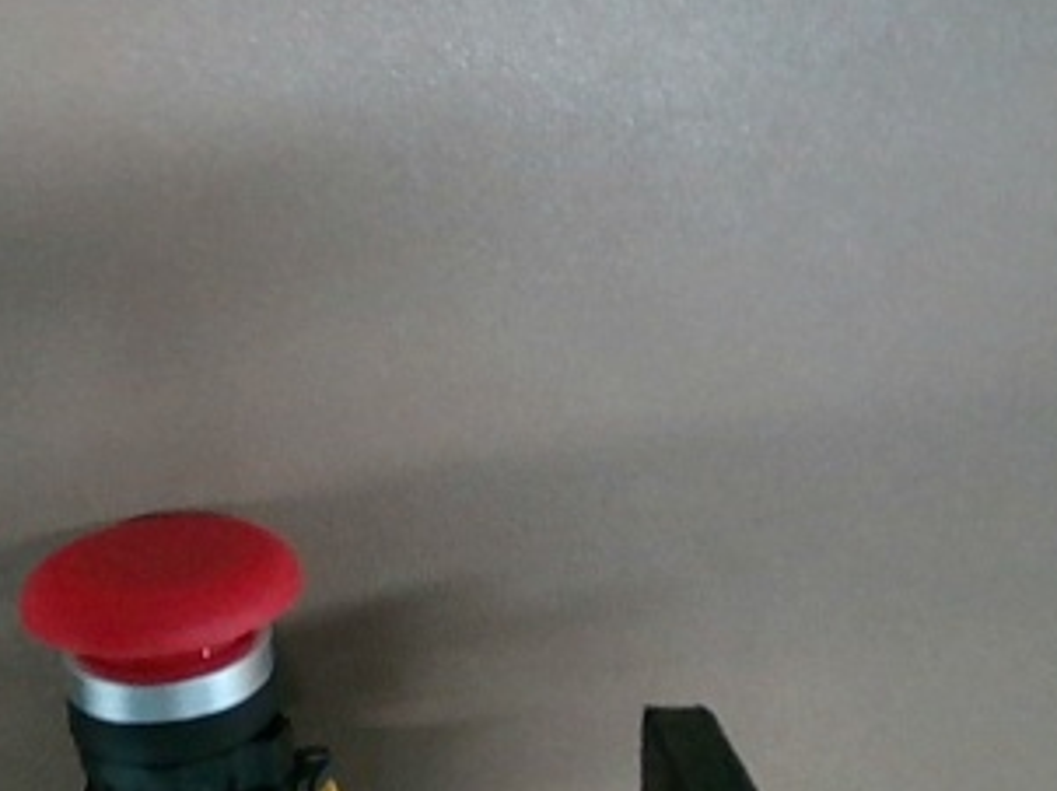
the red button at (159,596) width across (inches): 1.5
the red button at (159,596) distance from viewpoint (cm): 18.1
